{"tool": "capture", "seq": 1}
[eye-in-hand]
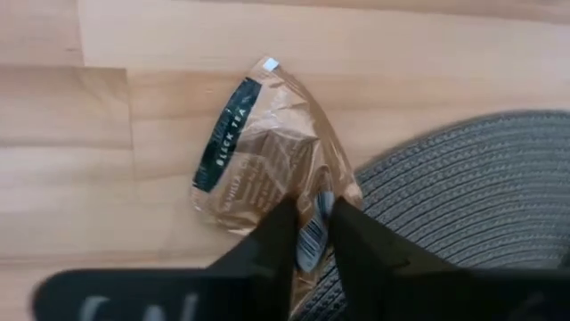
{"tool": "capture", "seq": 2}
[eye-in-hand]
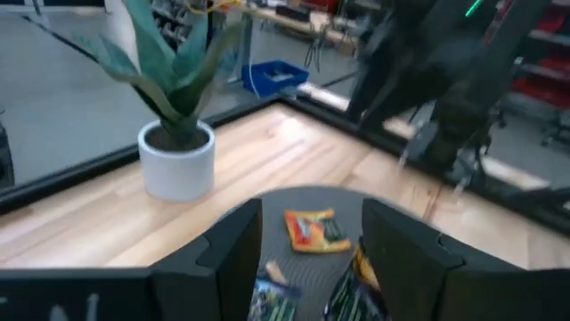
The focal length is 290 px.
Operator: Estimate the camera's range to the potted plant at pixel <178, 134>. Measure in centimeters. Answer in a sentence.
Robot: The potted plant at pixel <178, 134> lies at roughly 35.6 cm from the camera.
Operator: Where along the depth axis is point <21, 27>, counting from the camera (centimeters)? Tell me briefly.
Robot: Point <21, 27> sits 320.5 cm from the camera.
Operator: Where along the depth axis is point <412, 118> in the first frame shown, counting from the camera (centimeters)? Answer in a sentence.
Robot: Point <412, 118> in the first frame shown has a depth from the camera of 10.9 cm.
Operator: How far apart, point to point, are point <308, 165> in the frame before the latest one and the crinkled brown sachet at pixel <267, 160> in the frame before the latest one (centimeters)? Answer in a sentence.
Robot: A string stretched from point <308, 165> in the frame before the latest one to the crinkled brown sachet at pixel <267, 160> in the frame before the latest one would measure 1.3 cm.
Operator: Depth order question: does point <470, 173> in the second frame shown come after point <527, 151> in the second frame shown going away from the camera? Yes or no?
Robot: no
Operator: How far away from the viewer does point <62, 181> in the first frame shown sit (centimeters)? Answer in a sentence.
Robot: The estimated depth of point <62, 181> in the first frame shown from the camera is 8.9 cm.
